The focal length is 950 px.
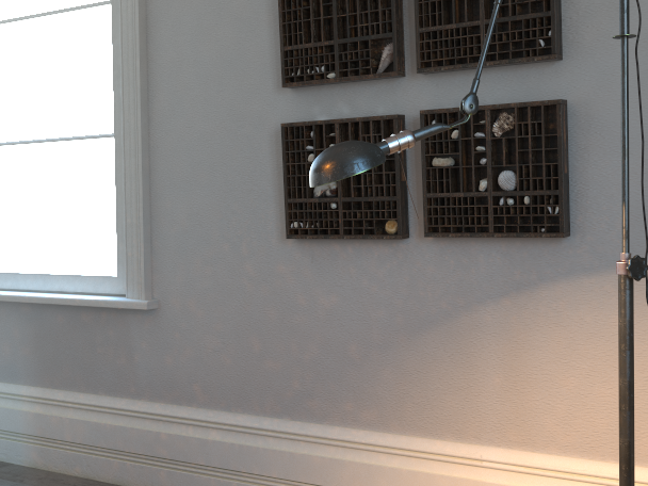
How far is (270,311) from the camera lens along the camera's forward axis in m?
3.52

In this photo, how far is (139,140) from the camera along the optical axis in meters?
3.78

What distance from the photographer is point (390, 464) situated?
324 centimetres

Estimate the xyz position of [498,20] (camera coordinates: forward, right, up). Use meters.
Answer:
(2.93, 0.54, 0.69)

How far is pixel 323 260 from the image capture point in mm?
3384

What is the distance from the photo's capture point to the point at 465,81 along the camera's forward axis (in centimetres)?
307

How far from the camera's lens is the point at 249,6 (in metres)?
3.52

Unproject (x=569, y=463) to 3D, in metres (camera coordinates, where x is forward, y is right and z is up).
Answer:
(2.92, 0.75, -0.68)

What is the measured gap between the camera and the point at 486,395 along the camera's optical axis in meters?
3.07

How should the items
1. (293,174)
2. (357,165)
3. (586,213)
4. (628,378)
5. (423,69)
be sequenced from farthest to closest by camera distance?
(293,174)
(423,69)
(586,213)
(628,378)
(357,165)

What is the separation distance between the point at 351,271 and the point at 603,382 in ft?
3.06

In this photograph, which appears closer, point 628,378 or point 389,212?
point 628,378

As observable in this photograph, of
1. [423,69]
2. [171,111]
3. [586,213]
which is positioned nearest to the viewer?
[586,213]

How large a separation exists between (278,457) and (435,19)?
1.65 m

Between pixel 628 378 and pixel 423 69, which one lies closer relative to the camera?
pixel 628 378

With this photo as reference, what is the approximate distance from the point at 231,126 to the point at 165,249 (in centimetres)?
59

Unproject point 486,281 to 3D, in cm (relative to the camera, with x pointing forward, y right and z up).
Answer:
(306, 52, -13)

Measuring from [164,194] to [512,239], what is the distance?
4.81 ft

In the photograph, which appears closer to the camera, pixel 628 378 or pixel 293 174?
pixel 628 378

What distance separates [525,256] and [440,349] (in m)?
0.43

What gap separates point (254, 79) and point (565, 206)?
1.29 m

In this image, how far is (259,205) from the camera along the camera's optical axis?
3.53m

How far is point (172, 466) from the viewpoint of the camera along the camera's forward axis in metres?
3.76
